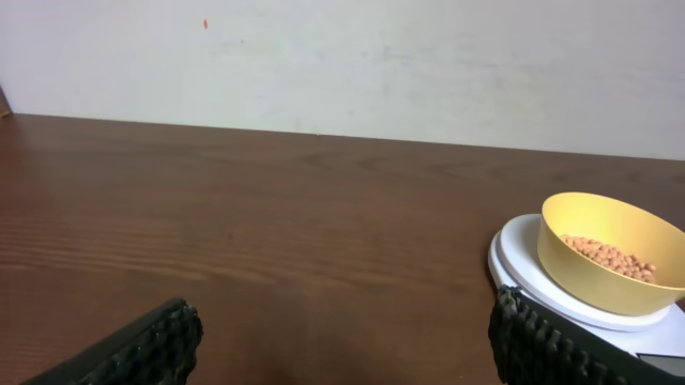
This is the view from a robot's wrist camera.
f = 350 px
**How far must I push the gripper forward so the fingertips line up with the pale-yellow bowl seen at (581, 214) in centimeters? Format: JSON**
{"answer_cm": 21.9}

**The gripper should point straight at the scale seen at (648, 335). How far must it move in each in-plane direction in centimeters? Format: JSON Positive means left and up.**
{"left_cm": -23.6, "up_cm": -14.5}

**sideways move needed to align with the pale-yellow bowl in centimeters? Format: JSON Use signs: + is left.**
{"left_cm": -22.7}

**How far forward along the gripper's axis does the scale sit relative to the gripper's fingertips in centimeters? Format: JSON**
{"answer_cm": 12.2}

